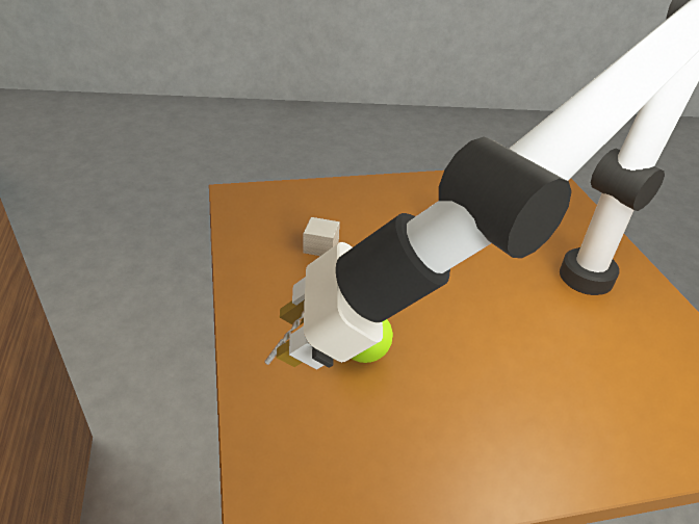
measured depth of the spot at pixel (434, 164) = 265 centimeters
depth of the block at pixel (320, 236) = 90 centimeters
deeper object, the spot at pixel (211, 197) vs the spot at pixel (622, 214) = The spot at pixel (211, 197)
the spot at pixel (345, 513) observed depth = 60 centimeters
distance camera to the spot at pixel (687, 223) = 239 centimeters
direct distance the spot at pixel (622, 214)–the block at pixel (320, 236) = 43 centimeters
